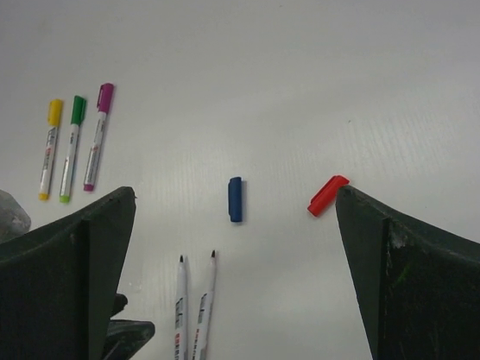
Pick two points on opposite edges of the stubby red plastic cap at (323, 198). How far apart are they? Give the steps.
True size ≈ 4.2 cm
Endpoints: (311, 212), (344, 176)
Size in pixels = √((344 - 311)² + (212 - 176)²) = 49 px
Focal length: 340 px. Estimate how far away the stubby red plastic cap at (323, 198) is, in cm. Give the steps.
Distance from the camera = focal length × true size / size in pixels = 340 × 4.2 / 49 = 29.1 cm
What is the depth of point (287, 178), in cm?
31.4
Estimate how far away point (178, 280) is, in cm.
31.9
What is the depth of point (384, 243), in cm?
10.1
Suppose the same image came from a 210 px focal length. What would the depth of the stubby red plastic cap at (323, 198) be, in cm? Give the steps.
Distance from the camera = focal length × true size / size in pixels = 210 × 4.2 / 49 = 18.0 cm
